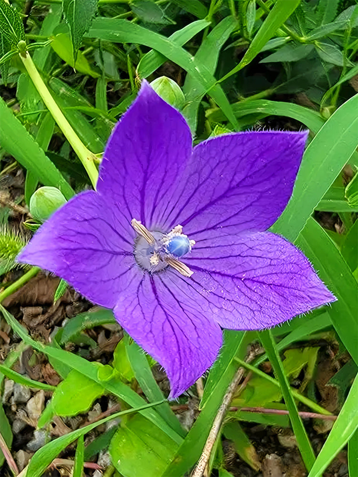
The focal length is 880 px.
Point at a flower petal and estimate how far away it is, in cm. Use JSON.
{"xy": [253, 279], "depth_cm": 17.3}
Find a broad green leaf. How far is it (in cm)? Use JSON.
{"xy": [167, 50], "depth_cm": 21.5}
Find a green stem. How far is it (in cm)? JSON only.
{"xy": [61, 119], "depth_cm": 19.2}
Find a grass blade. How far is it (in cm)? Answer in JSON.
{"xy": [288, 398], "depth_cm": 19.8}
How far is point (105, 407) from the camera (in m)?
0.24
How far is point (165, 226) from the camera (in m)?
0.18
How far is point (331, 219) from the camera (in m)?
0.25
